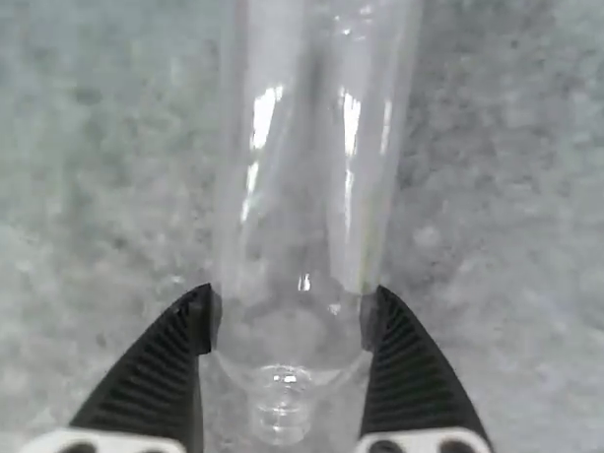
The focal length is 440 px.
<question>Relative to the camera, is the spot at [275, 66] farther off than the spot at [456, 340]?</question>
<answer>Nope</answer>
